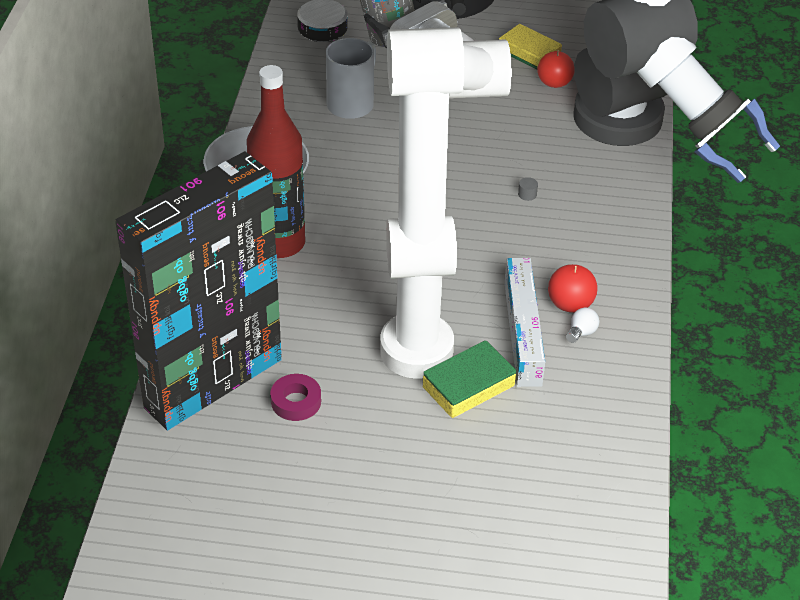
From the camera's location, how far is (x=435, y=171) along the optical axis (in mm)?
1807

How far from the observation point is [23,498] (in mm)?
2653

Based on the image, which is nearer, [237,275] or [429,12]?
[237,275]

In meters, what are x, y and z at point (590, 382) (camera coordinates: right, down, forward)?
(0.254, 0.110, 2.014)

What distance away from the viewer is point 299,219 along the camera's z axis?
2.142m

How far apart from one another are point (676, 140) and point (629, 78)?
3.843ft

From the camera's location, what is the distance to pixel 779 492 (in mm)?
2722

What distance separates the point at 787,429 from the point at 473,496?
1.145 meters

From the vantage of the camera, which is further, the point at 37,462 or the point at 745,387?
the point at 745,387

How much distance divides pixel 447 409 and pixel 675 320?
46.25 inches

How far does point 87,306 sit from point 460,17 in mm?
921

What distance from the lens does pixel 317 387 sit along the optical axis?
197.2 centimetres

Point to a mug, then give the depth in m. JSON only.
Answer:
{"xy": [350, 77], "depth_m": 2.348}

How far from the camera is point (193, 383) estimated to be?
1921 mm

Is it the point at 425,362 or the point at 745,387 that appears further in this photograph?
the point at 745,387

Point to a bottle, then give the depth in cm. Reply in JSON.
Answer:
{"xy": [282, 160], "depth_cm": 204.7}

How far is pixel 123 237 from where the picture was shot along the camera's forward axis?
174.0cm

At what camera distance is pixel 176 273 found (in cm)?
177.9

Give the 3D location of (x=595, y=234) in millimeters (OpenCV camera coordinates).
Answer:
(288, -96, 2222)
